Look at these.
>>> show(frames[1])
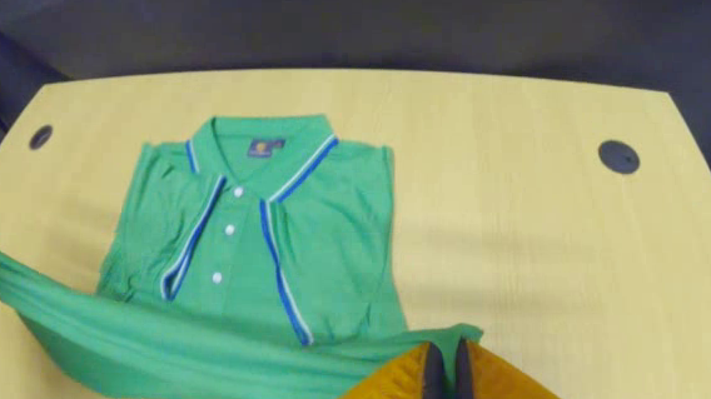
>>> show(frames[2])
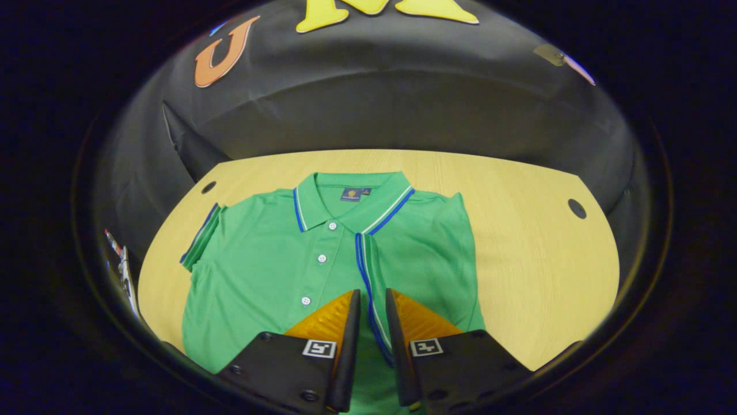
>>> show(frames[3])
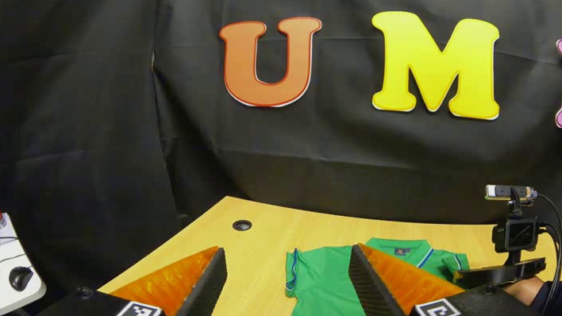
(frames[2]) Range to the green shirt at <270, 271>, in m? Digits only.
0.182

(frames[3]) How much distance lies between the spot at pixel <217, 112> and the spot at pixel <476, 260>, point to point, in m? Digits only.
0.869

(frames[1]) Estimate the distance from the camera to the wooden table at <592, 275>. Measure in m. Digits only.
0.330

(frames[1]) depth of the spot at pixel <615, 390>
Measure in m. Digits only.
0.261

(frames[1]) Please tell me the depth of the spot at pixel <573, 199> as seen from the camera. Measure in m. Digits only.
0.383

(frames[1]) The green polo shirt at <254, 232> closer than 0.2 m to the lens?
No.

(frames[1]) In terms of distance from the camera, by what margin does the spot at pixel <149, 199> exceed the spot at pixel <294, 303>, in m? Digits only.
0.095

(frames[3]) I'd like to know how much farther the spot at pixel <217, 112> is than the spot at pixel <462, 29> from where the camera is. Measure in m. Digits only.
0.326

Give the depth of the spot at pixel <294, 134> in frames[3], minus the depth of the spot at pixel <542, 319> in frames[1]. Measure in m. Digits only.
0.387

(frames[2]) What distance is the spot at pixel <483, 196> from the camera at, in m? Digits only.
0.237

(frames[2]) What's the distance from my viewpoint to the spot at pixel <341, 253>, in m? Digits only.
0.193

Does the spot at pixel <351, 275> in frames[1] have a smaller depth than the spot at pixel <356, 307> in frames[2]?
No.

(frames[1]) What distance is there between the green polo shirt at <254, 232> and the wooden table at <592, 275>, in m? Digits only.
0.334

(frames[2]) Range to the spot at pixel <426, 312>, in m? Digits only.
0.101

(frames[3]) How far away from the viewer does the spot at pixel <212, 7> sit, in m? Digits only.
0.712

